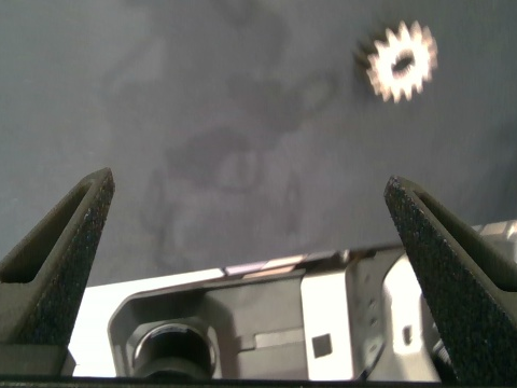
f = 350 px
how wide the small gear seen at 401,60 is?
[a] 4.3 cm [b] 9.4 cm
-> a
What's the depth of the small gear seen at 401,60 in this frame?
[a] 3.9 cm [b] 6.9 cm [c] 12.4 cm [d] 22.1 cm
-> d
